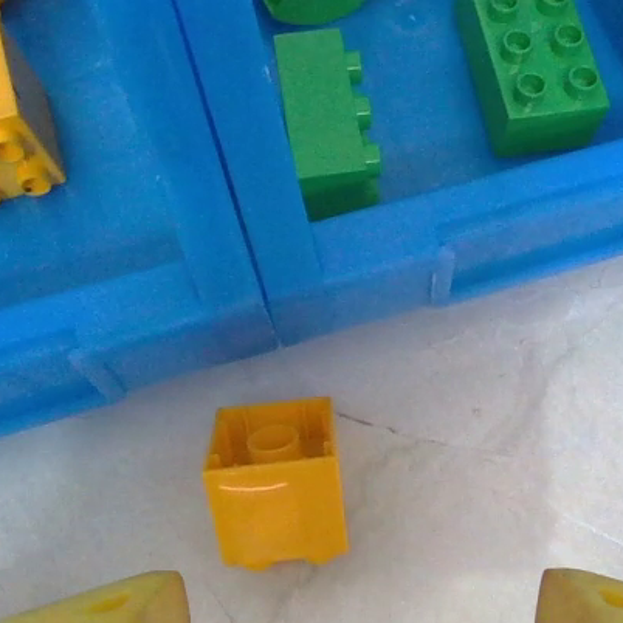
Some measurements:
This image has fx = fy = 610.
Dragging the mouse pointer from the yellow brick near (x=273, y=468) to the green brick near (x=530, y=61) in this image, which way would it move, left or right?
right
With the photo rotated by two full turns, is the green brick near (x=530, y=61) to the right or left of the yellow brick near (x=273, y=468)?
right
